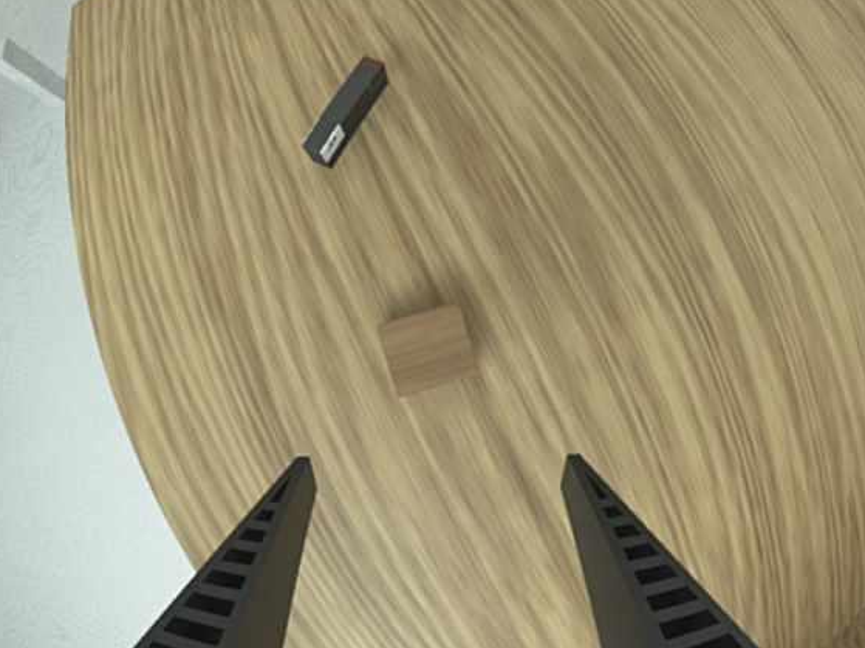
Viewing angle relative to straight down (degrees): 3
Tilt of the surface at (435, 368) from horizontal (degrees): 0
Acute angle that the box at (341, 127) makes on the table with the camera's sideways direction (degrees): 62
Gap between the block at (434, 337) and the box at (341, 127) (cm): 10.6
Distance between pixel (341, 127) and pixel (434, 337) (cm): 13.7
